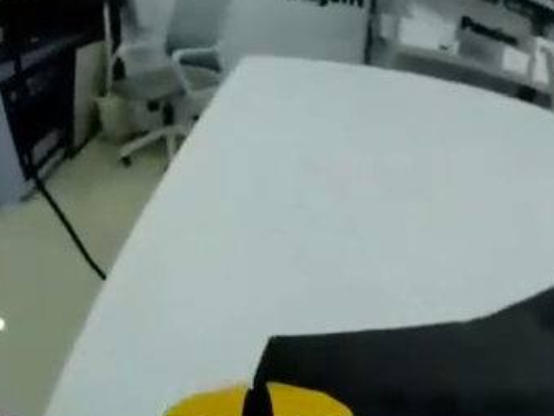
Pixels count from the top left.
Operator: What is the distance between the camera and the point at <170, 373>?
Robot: about 15.4 centimeters
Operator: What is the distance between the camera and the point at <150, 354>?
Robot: about 16.2 centimeters
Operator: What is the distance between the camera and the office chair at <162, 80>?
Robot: about 165.9 centimeters
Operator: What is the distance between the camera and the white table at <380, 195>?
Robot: about 29.9 centimeters
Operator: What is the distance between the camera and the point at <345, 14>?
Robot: about 209.7 centimeters
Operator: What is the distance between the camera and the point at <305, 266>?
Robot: about 22.3 centimeters
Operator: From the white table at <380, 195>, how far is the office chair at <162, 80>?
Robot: about 165.1 centimeters
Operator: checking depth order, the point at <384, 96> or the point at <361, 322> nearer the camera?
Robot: the point at <361, 322>
